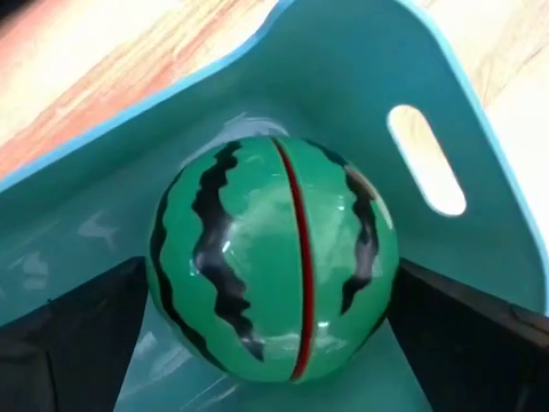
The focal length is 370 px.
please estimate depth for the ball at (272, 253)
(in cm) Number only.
7.8
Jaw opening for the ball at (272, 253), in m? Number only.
0.058
